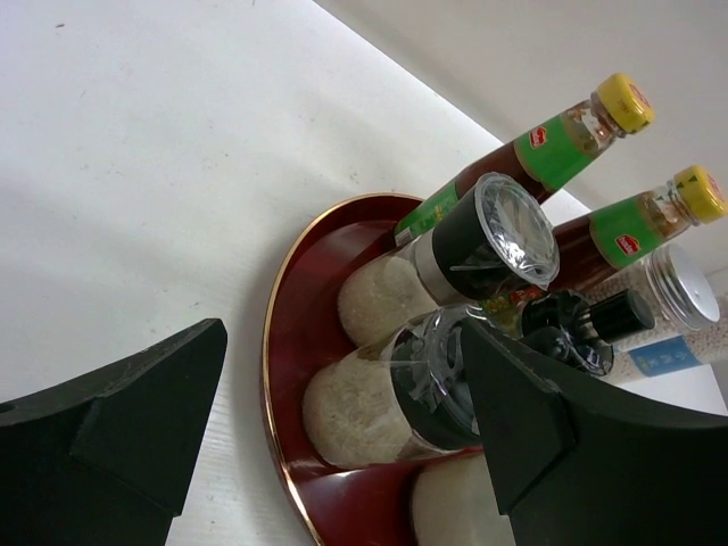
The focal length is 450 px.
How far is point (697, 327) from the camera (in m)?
0.282
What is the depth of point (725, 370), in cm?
71.5
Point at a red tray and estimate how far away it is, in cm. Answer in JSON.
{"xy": [360, 506], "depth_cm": 25.2}
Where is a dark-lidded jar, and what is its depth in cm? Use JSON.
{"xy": [491, 249], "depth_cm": 20.2}
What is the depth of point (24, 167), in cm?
22.8
